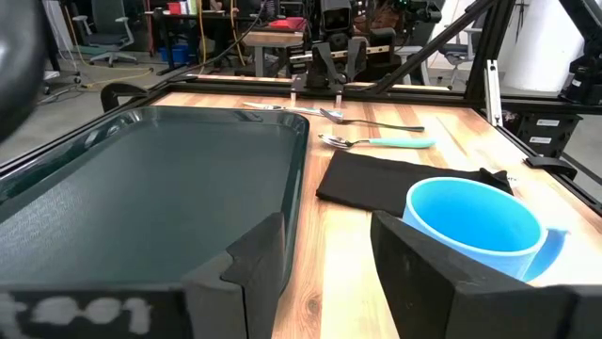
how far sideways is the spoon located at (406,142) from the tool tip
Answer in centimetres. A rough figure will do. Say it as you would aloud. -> right by sixteen centimetres
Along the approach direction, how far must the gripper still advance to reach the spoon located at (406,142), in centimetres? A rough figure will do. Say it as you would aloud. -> thirty-nine centimetres
